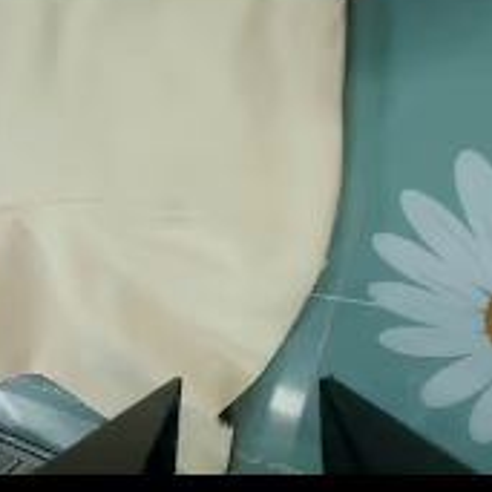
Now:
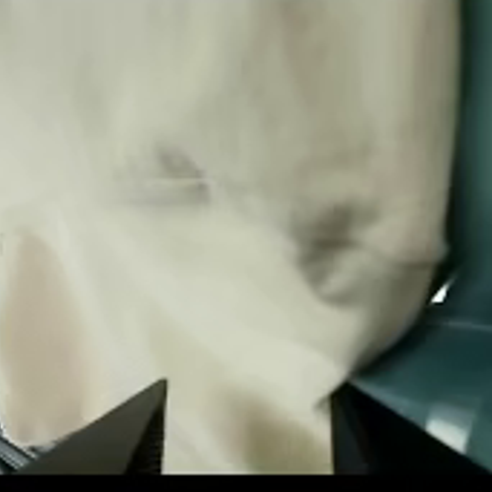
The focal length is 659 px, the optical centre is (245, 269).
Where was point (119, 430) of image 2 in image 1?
on the gripper
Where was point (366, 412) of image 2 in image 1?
on the gripper
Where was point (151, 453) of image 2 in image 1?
on the gripper
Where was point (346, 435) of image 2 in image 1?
on the gripper
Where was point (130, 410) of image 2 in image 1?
on the gripper
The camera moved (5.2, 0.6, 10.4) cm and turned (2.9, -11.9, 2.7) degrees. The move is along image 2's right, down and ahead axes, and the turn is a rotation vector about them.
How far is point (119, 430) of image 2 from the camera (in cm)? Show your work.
Match in image 1: it moves with the camera, so can't triangulate
Estimated depth ~ 15.2 cm
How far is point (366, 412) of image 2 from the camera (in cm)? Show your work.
Match in image 1: it moves with the camera, so can't triangulate
Estimated depth ~ 16.7 cm
